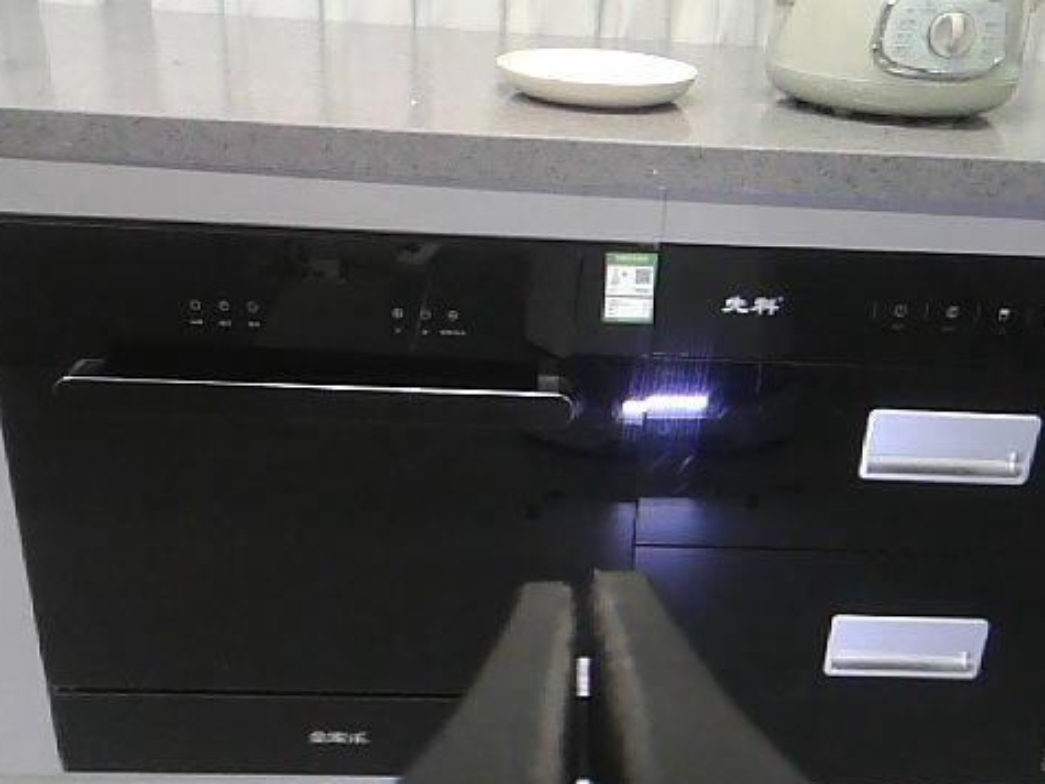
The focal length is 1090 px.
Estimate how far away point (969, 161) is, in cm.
91.2
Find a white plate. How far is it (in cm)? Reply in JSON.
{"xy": [667, 80], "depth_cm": 109.1}
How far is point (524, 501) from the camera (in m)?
1.05
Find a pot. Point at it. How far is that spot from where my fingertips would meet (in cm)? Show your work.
Where the fingertips would meet: pixel (579, 652), depth ≈ 12.0 cm
Pot: pixel (920, 42), depth ≈ 98.9 cm
Ahead = object depth - fingertip depth = 98.9 - 12.0 = 86.9 cm
Right of the fingertips ≈ 30.9 cm
Down from the fingertips ≈ -33.3 cm
Distance = sqrt(ahead^2 + right^2 + down^2) = sqrt(86.9^2 + 30.9^2 + (-33.3)^2) = 98.1 cm
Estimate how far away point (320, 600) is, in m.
1.09
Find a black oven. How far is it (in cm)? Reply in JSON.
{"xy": [920, 490], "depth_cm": 106.2}
